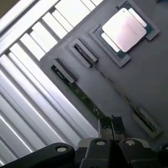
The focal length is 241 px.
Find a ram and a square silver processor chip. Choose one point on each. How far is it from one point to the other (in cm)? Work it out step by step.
Ram: pixel (76, 88), depth ≈ 28.9 cm
Square silver processor chip: pixel (125, 30), depth ≈ 28.1 cm
Offset across the image ≈ 8.9 cm
Depth offset = 28.9 − 28.1 = 0.8 cm
Distance = √(offset across the image² + depth offset²) = √(8.9² + 0.8²) = 8.9 cm
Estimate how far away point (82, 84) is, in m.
0.30
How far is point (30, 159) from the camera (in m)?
0.10
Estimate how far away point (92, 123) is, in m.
0.30
